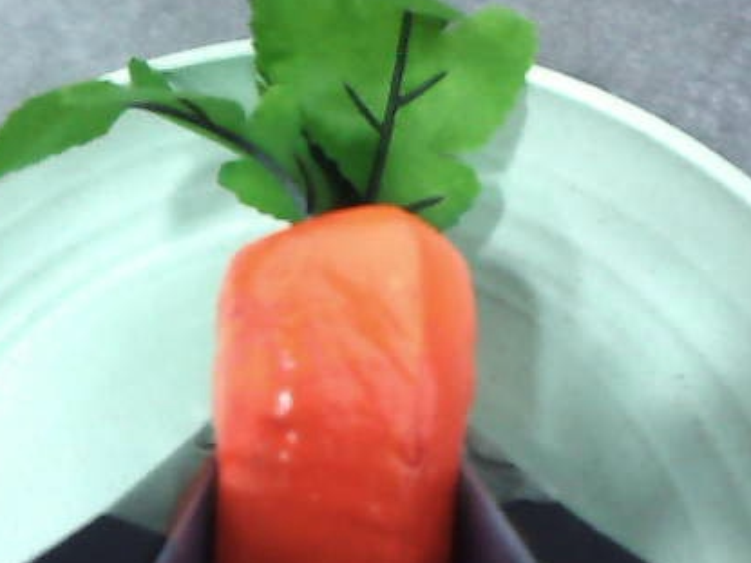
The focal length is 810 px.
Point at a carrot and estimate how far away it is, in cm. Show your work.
Location: (344, 382)
Endpoints: (219, 461), (458, 461)
Span in the image = 458 - 219 = 239 px
Real span ≈ 3.1 cm
Distance = focal length * real span / span in the image = 810 * 3.1 / 239 = 10.5 cm
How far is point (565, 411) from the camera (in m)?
0.136
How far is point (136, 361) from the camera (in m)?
0.156
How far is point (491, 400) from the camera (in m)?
0.139
